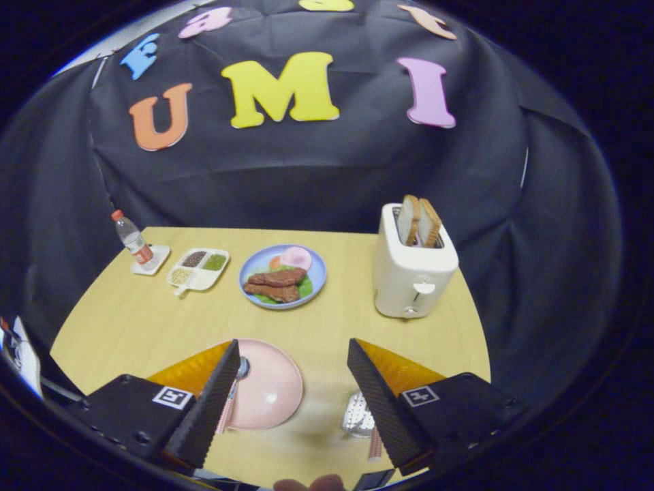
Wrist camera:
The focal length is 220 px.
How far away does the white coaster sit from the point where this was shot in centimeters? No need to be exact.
49 centimeters
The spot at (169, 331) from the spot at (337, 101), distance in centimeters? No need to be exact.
82 centimeters
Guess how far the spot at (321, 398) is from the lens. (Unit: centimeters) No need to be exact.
27 centimeters
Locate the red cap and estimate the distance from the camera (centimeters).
(118, 215), 37 centimeters
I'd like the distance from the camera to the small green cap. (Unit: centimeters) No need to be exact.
not visible
